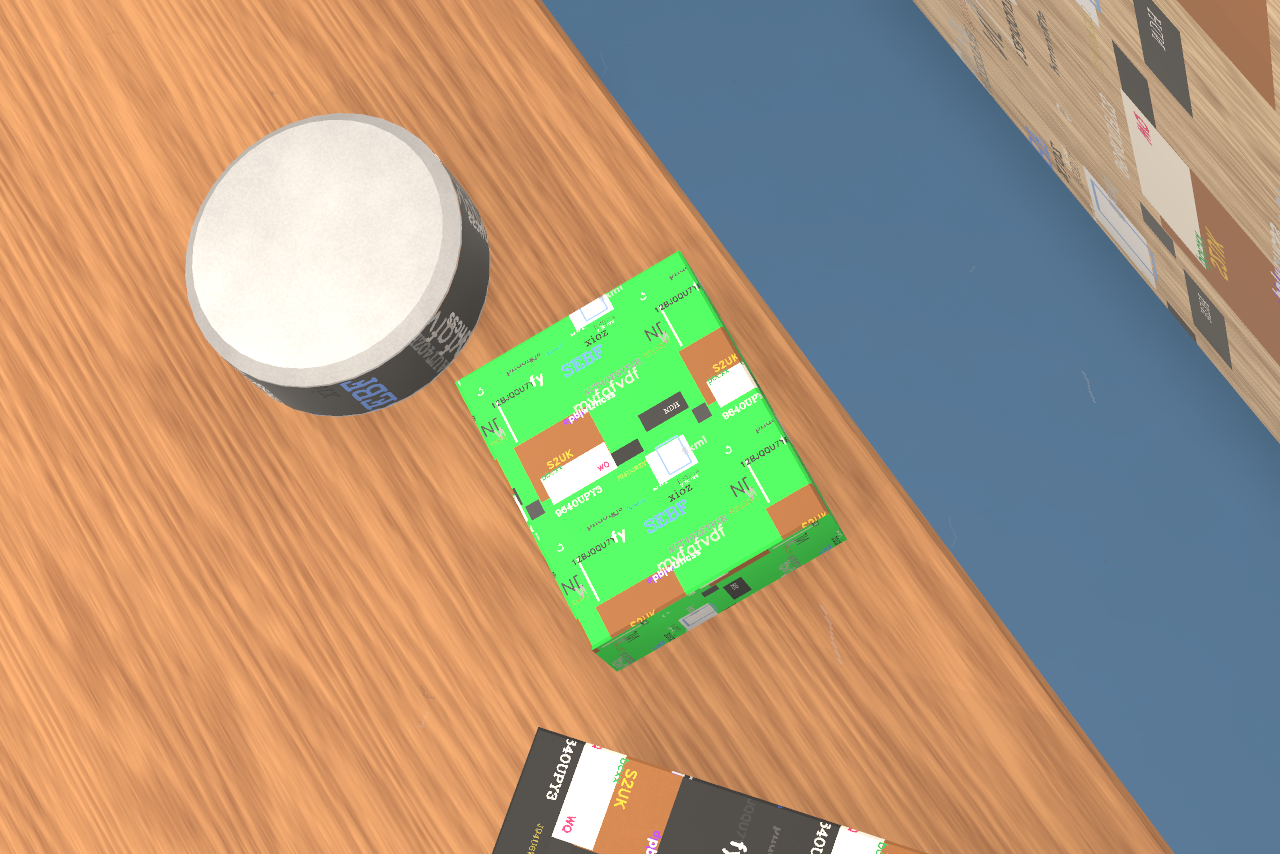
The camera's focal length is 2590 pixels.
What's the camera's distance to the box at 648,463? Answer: around 70.2cm
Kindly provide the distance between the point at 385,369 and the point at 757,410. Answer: around 11.0cm
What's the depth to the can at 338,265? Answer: around 73.7cm
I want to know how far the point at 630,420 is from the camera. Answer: around 70.7cm
